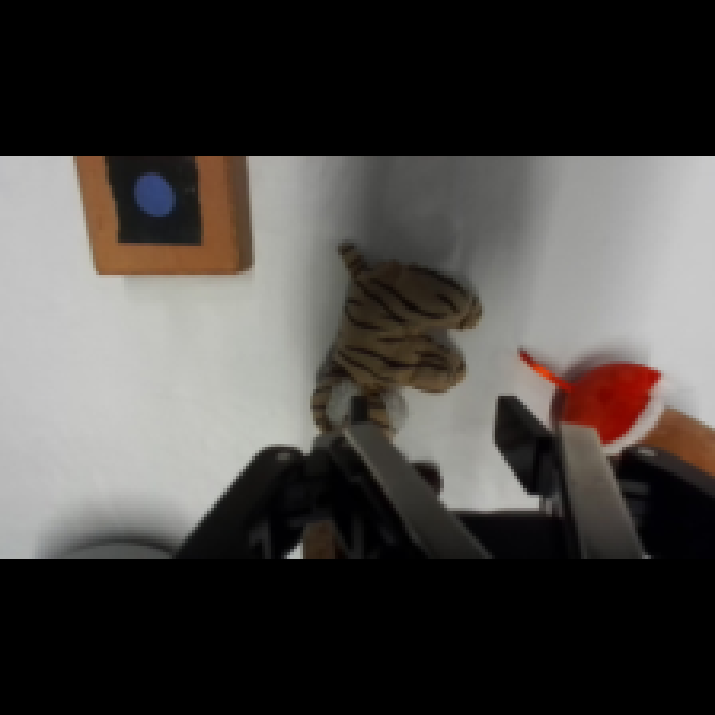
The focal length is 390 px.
Can you tell how far the point at column 295, row 397 is from the camera (cm)?
30.1 centimeters
What's the depth to the tiger seen at column 391, row 336 (cm)?
23.0 centimeters
What depth would a depth sensor at the camera report for the wooden block seen at column 164, row 212 (cm)?
22.8 centimeters
Report the depth value at the point at column 196, row 518. I need it in cm.
33.1 centimeters
How far does the camera sit from the point at column 244, row 429 (cm)?
30.8 centimeters
